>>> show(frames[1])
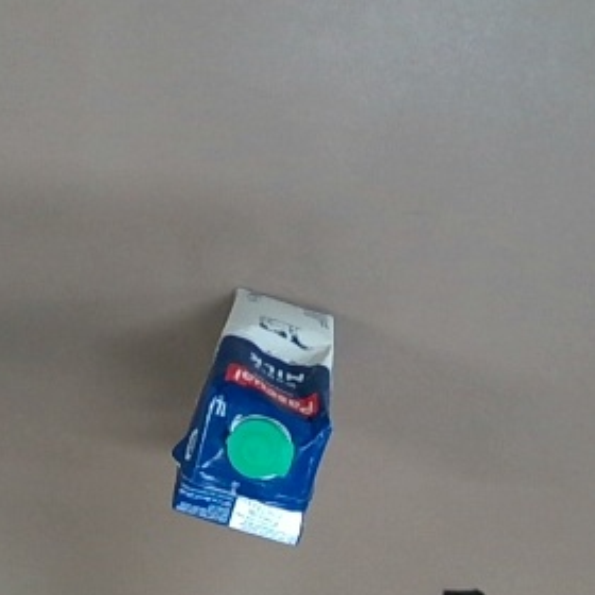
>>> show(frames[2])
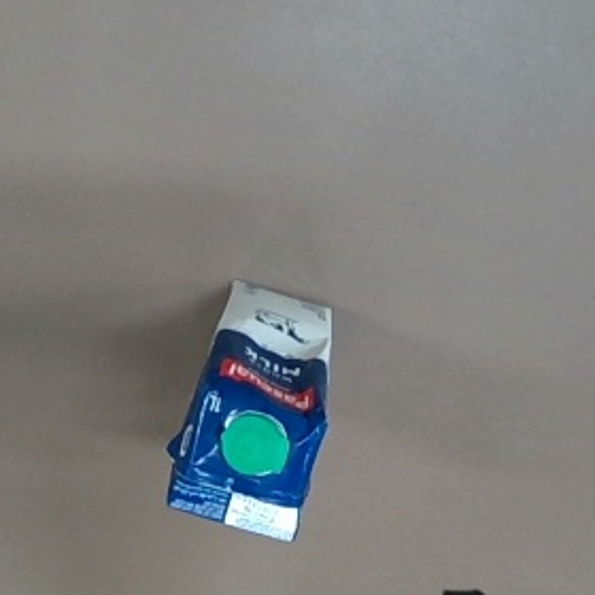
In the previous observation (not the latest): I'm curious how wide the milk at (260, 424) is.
Width-wise, the milk at (260, 424) comes in at 7 centimetres.
